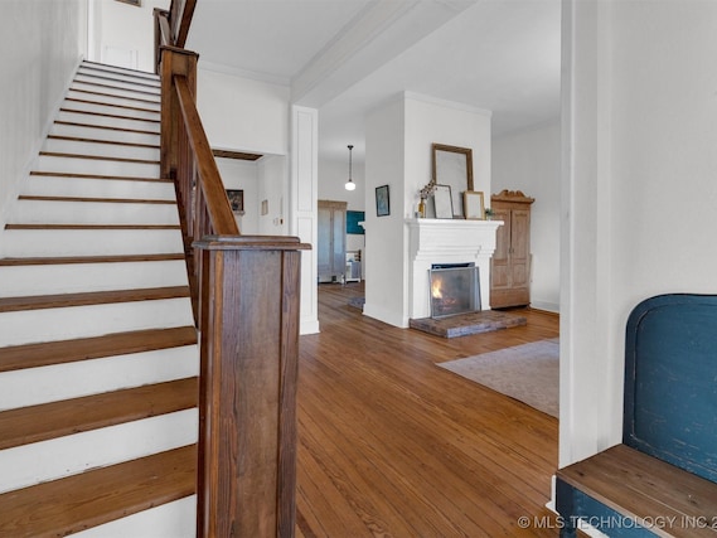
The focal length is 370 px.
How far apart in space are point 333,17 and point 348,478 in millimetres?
3458

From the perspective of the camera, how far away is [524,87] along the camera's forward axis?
4430mm

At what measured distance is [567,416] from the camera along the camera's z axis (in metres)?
1.50

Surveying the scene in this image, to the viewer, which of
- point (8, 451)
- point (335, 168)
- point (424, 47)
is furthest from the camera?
point (335, 168)

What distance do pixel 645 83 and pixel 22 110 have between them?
307 centimetres

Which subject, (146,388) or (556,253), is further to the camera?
(556,253)

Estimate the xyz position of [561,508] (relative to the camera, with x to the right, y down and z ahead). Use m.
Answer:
(0.65, 0.77, 1.21)

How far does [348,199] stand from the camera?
31.2ft

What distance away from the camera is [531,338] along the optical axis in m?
4.23

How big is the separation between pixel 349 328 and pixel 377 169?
7.39 feet

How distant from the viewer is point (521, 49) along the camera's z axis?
353 cm

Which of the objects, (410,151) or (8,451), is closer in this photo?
(8,451)

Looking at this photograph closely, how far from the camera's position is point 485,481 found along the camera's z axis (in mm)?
1706

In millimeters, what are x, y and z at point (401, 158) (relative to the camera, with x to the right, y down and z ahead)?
(538, -1412, 4704)

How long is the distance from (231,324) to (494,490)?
57.5 inches

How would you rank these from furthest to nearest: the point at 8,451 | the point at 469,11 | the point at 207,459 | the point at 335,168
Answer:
the point at 335,168, the point at 469,11, the point at 8,451, the point at 207,459

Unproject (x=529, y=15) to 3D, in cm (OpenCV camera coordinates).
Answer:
(137, -203, 300)

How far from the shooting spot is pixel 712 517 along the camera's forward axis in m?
1.00

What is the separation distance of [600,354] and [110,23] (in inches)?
321

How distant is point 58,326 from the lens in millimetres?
1569

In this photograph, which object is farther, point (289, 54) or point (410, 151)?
point (410, 151)

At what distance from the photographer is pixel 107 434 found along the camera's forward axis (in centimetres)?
125

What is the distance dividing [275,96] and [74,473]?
4.15 metres
